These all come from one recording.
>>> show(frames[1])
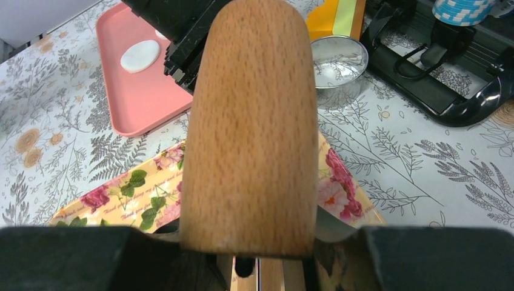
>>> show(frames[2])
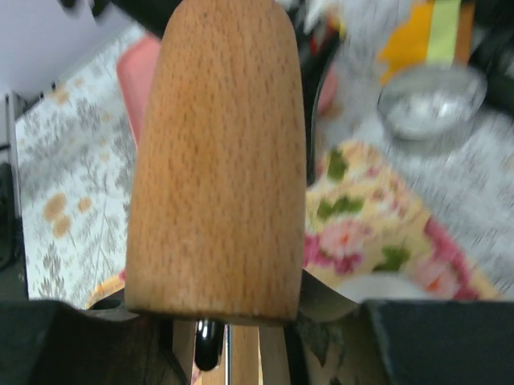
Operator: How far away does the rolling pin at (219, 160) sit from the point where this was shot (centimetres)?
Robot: about 6.5 cm
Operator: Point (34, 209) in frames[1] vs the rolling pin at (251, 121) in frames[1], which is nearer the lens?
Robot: the rolling pin at (251, 121) in frames[1]
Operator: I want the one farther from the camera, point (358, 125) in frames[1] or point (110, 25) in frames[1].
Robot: point (110, 25) in frames[1]
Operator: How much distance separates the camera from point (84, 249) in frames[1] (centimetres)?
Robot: about 3.2 cm
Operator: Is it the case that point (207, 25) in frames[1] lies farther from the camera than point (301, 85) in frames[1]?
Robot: yes
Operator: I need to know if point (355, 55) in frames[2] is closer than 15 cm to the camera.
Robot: no
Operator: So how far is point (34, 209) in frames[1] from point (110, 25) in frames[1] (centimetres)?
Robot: about 32.1 cm
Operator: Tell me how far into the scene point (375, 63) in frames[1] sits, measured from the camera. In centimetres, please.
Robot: about 26.0 cm
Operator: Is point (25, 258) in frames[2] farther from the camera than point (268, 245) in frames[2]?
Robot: yes
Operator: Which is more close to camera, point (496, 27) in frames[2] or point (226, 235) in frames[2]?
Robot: point (226, 235) in frames[2]
